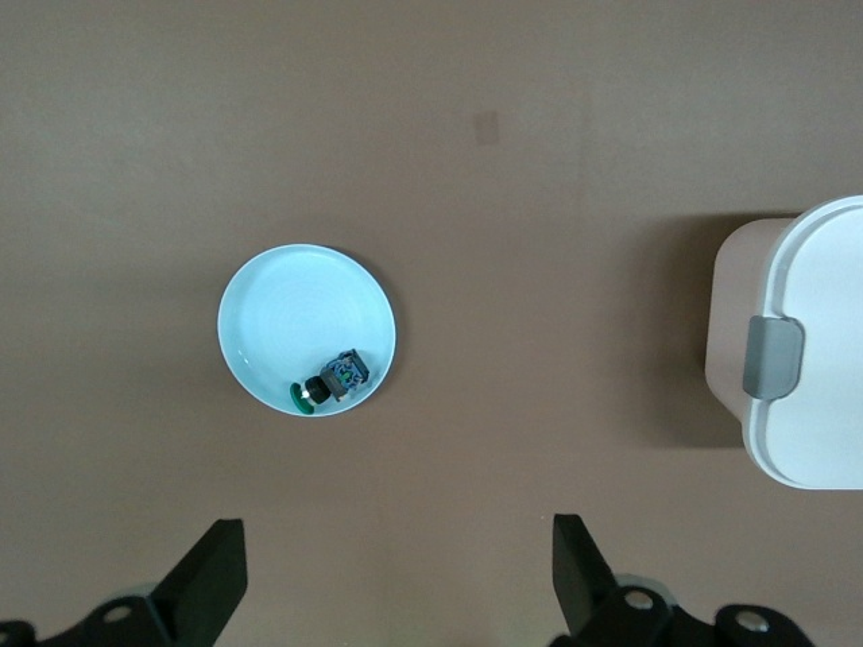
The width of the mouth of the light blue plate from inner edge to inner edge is 6.9 inches.
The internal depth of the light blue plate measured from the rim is 0.7 inches.
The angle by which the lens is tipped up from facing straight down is 14 deg.
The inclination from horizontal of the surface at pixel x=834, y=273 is 1 deg.
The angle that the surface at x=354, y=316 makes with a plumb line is 88 deg.
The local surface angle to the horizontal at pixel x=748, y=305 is 77 deg.
